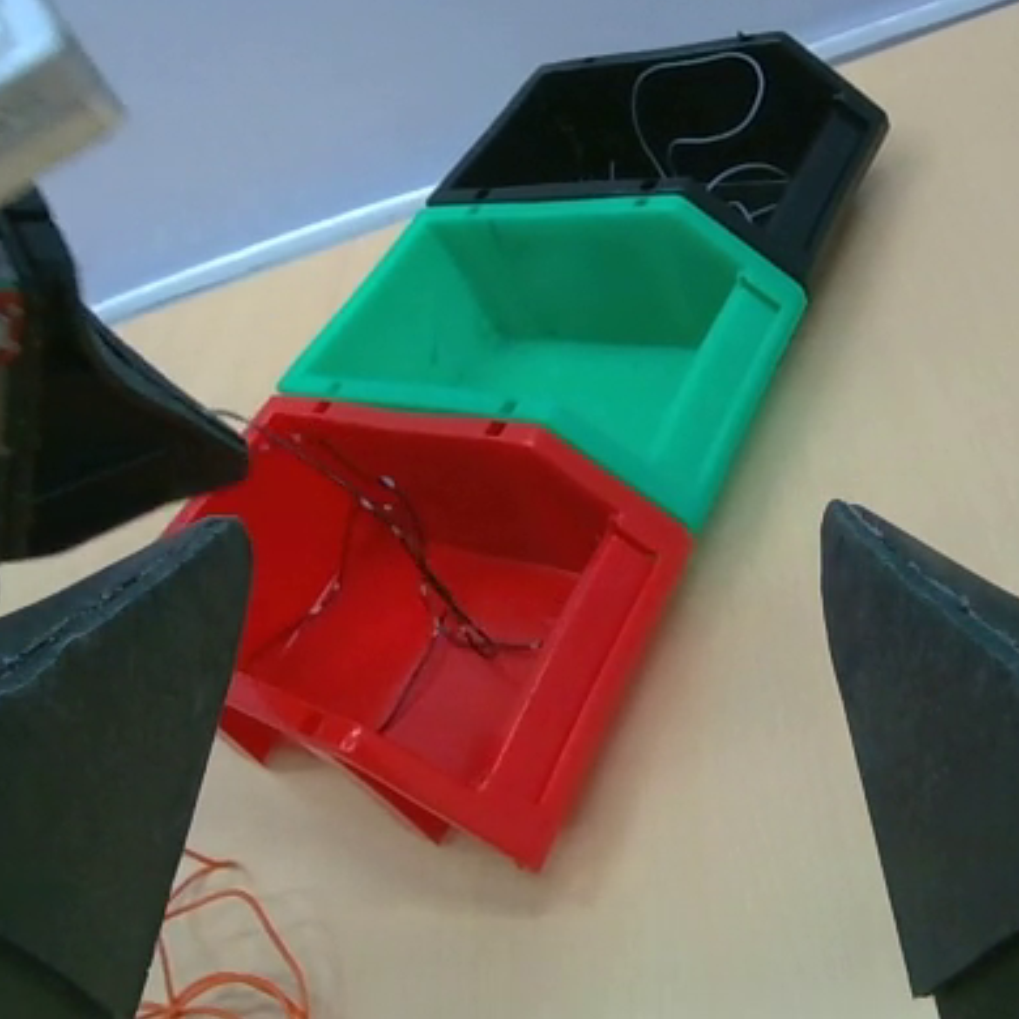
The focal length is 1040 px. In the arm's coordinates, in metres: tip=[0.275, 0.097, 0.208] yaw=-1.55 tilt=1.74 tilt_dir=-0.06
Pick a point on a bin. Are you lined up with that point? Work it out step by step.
Bin: at (411, 555)
Spot straight below the gripper: (858, 1001)
Gap right in the picture ≈ -0.142 m
Gap up in the picture ≈ 0.190 m
Picture right, in the arm's axes = (cos(yaw), sin(yaw)) = (cos(-1.55), sin(-1.55)) = (0.021, -1.000)
Picture up, in the arm's axes = (-sin(yaw), cos(yaw)) = (1.000, 0.021)
Move = gap right * picture right + gap up * picture up = -0.142 * (0.021, -1.000) + 0.190 * (1.000, 0.021) = (0.187, 0.146) m
New position = tip + move = (0.275, 0.097) + (0.187, 0.146) = (0.462, 0.243) m
Distance to move = sqrt(0.187^2 + 0.146^2) = 0.237 m
Lined up (within 0.02 m)? 0.237 >= 0.02, so no
